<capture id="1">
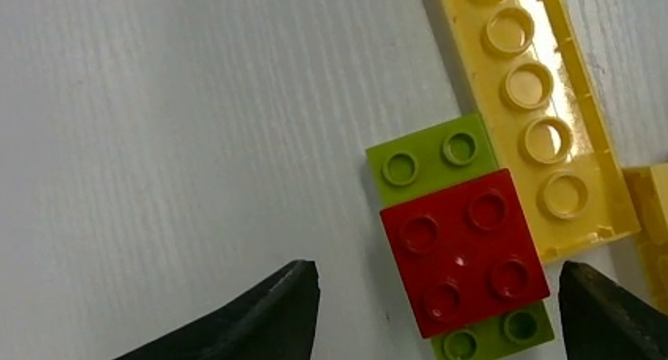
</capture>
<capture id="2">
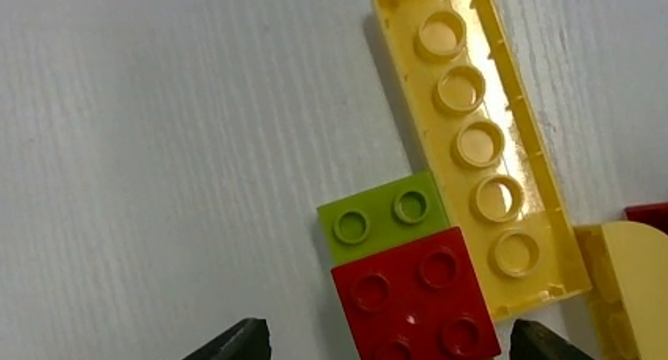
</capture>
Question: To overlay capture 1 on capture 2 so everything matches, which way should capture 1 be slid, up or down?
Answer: Down

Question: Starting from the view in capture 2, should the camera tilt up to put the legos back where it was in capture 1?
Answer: No

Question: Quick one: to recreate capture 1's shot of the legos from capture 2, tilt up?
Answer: No

